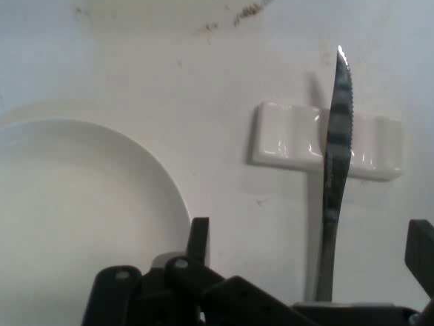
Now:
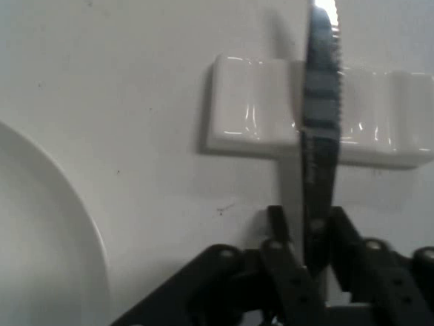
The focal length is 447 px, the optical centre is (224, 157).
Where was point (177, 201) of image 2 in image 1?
[232, 195]
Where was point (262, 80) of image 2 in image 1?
[291, 119]
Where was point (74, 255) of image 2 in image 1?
[169, 224]
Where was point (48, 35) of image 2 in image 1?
[152, 84]
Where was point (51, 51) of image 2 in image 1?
[154, 94]
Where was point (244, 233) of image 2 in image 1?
[274, 217]
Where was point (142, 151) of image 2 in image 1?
[210, 161]
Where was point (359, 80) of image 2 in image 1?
[354, 122]
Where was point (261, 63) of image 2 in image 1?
[290, 108]
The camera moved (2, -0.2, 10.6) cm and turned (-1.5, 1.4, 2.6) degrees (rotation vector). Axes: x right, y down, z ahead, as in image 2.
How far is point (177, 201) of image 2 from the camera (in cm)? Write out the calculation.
Same point in image 1: (232, 195)
Lens distortion: small
With the camera's turn undone = (232, 195) rotated by (1.5, -1.4, -2.6) degrees = (223, 183)
Parallax in x = 223 - 177 = 46 px
Pixels from centre = 223 - 224 = -1 px
Depth = (focal length * move right - pixels from centre * move ahead) / parallax = (447 * 2 - (-1) * 10.6) / 46 = (894 - (-10.6)) / 46 = 904.6 / 46 = 19.7 cm
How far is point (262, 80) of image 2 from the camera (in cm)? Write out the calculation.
Same point in image 1: (291, 119)
Lens distortion: small
With the camera's turn undone = (291, 119) rotated by (1.5, -1.4, -2.6) degrees = (278, 105)
Parallax in y = 105 - 80 = 25 px
Pixels from centre = 105 - 157 = -52 px
Depth = (focal length * move down - pixels from centre * move ahead) / parallax = (447 * (-0.2) - (-52) * 10.6) / 25 = (-89.4 - (-551.2)) / 25 = 461.8 / 25 = 18.5 cm
